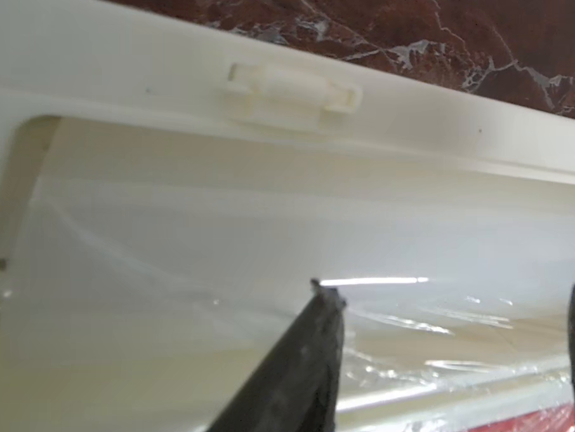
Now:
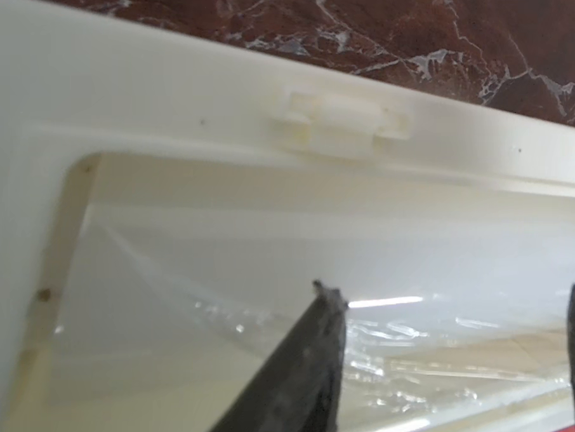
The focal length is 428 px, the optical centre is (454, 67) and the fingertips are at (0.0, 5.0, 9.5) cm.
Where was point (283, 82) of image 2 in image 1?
[226, 53]
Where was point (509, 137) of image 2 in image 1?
[470, 117]
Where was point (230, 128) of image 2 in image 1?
[181, 98]
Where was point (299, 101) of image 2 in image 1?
[241, 72]
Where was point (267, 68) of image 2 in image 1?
[214, 41]
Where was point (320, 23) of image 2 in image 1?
[298, 12]
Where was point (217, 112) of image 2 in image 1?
[163, 81]
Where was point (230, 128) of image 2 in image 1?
[180, 98]
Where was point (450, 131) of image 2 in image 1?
[411, 111]
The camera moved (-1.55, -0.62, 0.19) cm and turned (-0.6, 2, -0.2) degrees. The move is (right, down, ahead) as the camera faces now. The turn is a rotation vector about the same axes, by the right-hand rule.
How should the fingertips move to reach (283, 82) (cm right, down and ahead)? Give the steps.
In image 1: (226, 53)
Lens distortion: small
Corrected for the turn = (226, 53) rotated by (0.6, -2, 0.2) degrees = (206, 47)
Parallax in x = 206 − 283 = -77 px
Pixels from centre = 206 − 454 = -248 px
Depth = (focal length × move right − pixels from centre × move ahead) ÷ parallax = (428 × (-1.55) − (-248) × 0.19) ÷ (-77) = (-663.4 − (-47.12)) ÷ (-77) = -616.28 ÷ (-77) = 8.0 cm
Right of the camera = (x − centre x) × depth ÷ focal length = (283 − 454) × 8.0 ÷ 428 = -3.2 cm
Down from the camera = (y − centre y) × depth ÷ focal length = (82 − 67) × 8.0 ÷ 428 = 0.3 cm
Offset = (right, down, depth) − fingertips = (-3.2, 0.3, 8.0) − (0.0, 5.0, 9.5) = (-3.2, -4.7, -1.5) cm
Between the fingers? no
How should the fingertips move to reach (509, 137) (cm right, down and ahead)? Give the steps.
In image 1: (470, 117)
Lens distortion: small
Corrected for the turn = (470, 117) rotated by (0.6, -2, 0.2) degrees = (455, 112)
Parallax in x = 455 − 509 = -54 px
Pixels from centre = 455 − 454 = 1 px
Depth = (focal length × move right − pixels from centre × move ahead) ÷ parallax = (428 × (-1.55) − 1 × 0.19) ÷ (-54) = (-663.4 − 0.19) ÷ (-54) = -663.59 ÷ (-54) = 12.3 cm
Right of the camera = (x − centre x) × depth ÷ focal length = (509 − 454) × 12.3 ÷ 428 = 1.6 cm
Down from the camera = (y − centre y) × depth ÷ focal length = (137 − 67) × 12.3 ÷ 428 = 2.0 cm
Offset = (right, down, depth) − fingertips = (1.6, 2.0, 12.3) − (0.0, 5.0, 9.5) = (1.6, -3.0, 2.8) cm
Between the fingers? no
